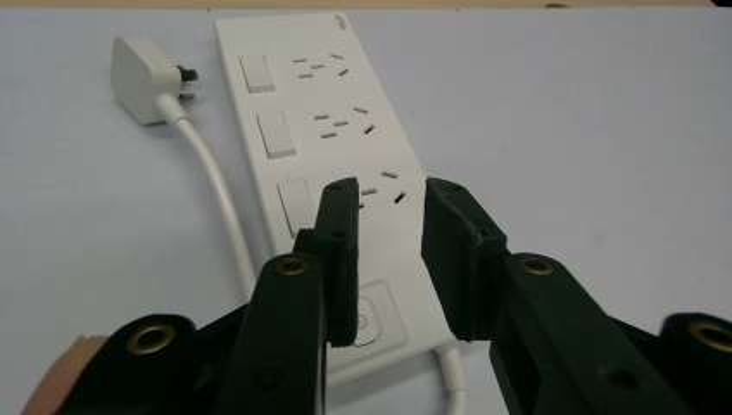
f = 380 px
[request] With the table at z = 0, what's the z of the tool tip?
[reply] around 0.086 m
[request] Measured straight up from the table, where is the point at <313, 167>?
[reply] around 0.024 m
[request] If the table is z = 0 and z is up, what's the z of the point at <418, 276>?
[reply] around 0.024 m
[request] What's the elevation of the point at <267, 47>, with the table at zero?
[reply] around 0.023 m
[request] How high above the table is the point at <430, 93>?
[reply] around 0.000 m
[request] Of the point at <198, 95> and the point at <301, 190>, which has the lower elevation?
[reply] the point at <198, 95>
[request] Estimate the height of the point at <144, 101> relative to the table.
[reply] around 0.019 m
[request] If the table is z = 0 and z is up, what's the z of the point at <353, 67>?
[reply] around 0.024 m
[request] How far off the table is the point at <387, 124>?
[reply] around 0.024 m
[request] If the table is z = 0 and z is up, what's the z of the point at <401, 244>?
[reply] around 0.024 m
